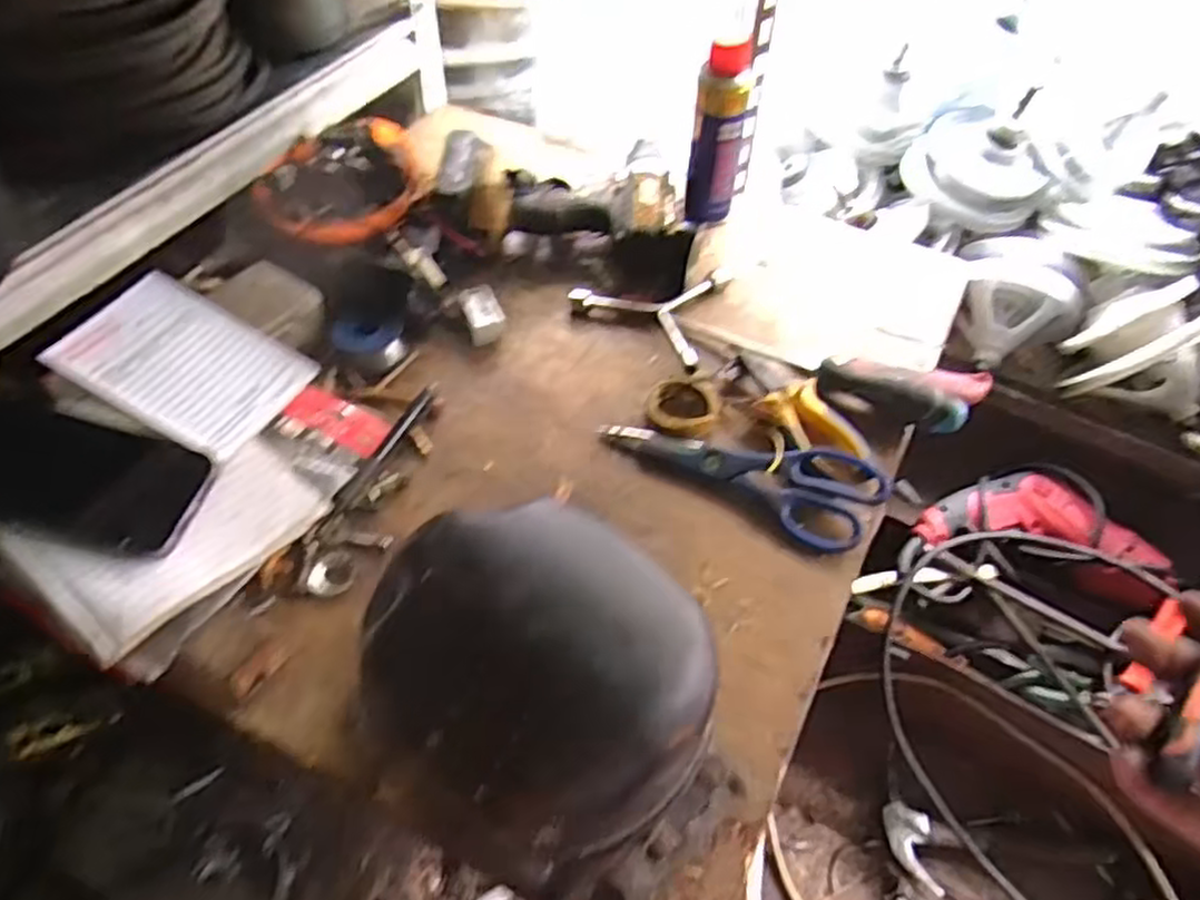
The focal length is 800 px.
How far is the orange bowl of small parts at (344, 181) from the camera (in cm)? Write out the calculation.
Edge pixels: (249, 192), (420, 192)
True size across the view ≈ 15.8 cm
Size in the image = 420 - 249 = 171 px
Depth = focal length × true size / size in the image = 800 × 15.8 / 171 = 73.9 cm
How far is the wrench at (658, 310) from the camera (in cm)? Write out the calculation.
Edge pixels: (571, 290), (720, 289)
True size across the view ≈ 13.0 cm
Size in the image = √((720 - 571)² + (290 - 289)²) = 149 px
Depth = focal length × true size / size in the image = 800 × 13.0 / 149 = 69.8 cm
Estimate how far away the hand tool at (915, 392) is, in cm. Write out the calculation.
Edge pixels: (816, 378), (987, 396)
True size across the view ≈ 13.4 cm
Size in the image = √((987 - 816)² + (396 - 378)²) = 172 px
Depth = focal length × true size / size in the image = 800 × 13.4 / 172 = 62.3 cm
